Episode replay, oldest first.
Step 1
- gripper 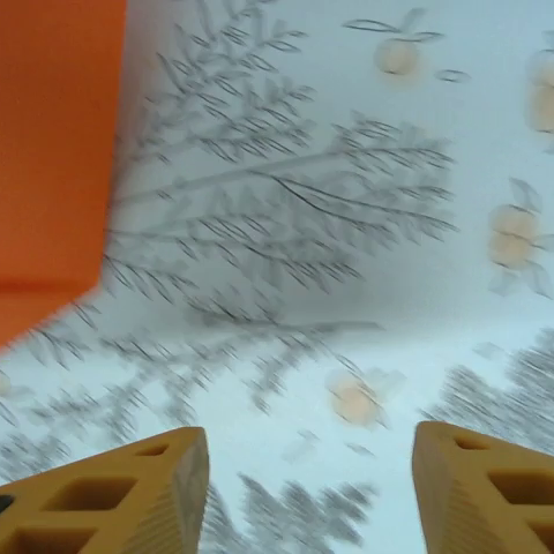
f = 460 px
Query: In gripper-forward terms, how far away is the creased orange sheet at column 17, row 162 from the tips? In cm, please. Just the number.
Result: 2.5
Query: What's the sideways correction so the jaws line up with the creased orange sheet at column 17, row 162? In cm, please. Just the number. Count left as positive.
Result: +6.1
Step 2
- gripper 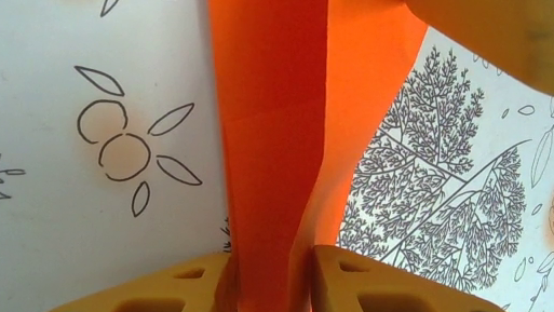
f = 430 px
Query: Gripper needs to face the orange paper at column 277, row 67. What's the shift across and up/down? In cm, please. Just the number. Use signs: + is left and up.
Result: [-0.1, +4.2]
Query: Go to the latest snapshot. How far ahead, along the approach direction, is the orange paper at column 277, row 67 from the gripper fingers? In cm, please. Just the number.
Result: 1.4
